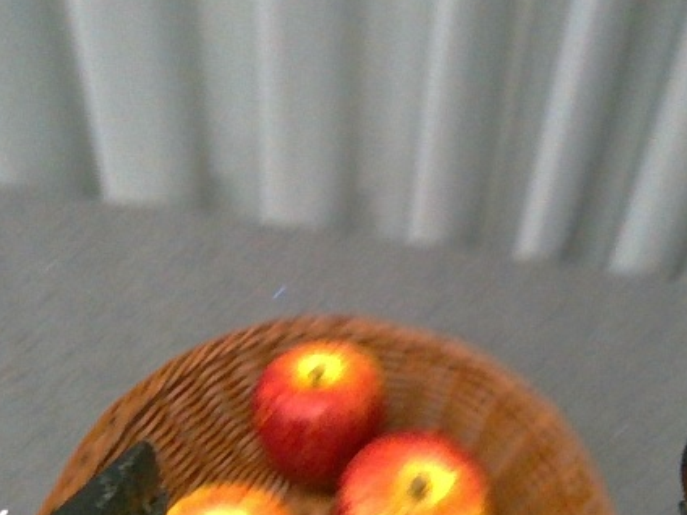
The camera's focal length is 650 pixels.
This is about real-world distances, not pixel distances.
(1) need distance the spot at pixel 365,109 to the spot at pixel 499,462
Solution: 36.9 centimeters.
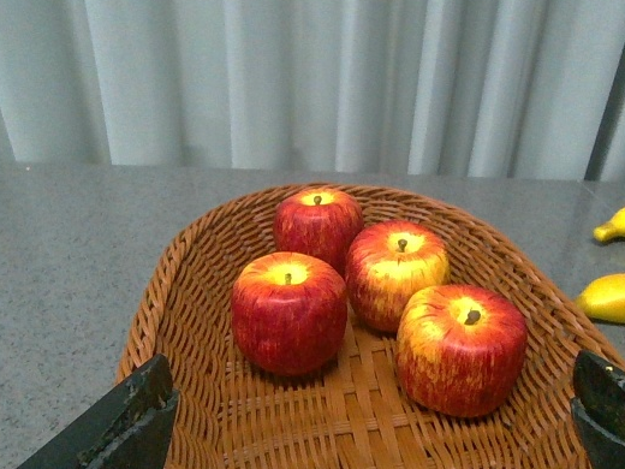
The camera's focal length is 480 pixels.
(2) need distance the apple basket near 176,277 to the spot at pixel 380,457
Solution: 16.3 centimeters.
